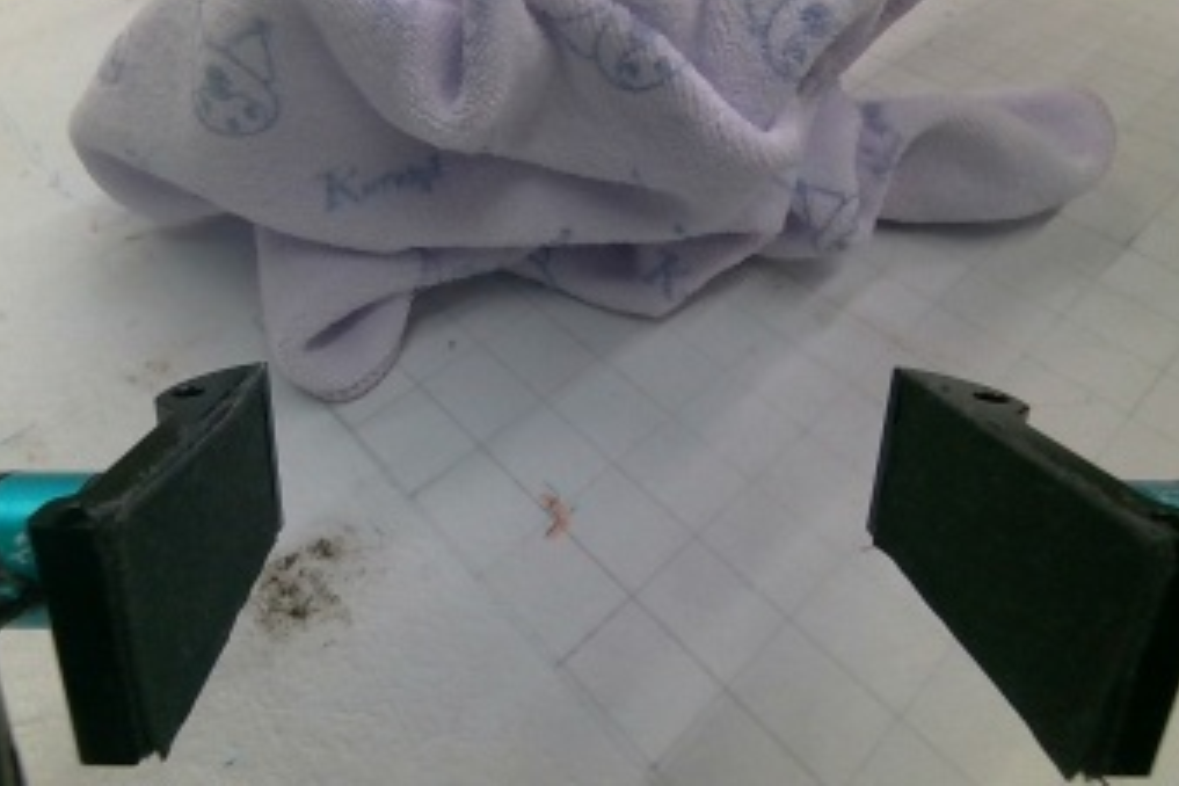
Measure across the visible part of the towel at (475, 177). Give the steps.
Real span ≈ 28.6 cm
Edge pixels: (92, 177), (1100, 177)
Span in pixels = 1100 - 92 = 1008 px
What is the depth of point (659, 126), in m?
0.154
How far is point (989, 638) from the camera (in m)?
0.080
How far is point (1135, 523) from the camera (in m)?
0.063
